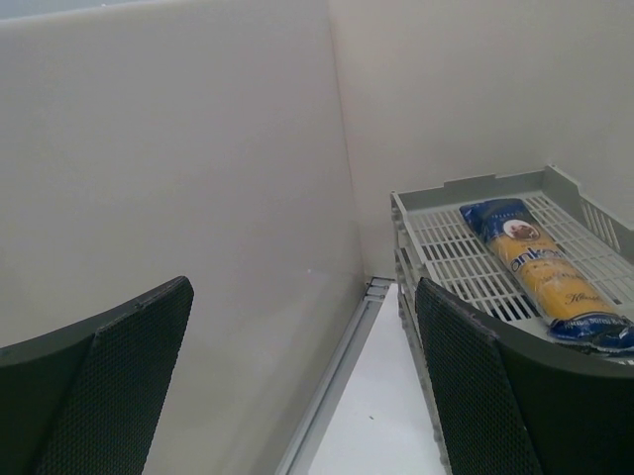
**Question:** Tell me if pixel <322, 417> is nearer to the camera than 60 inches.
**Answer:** yes

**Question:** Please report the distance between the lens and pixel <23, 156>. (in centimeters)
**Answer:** approximately 23 centimeters

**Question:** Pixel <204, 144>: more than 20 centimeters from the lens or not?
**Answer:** yes

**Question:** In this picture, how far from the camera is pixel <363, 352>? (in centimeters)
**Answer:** approximately 67 centimeters

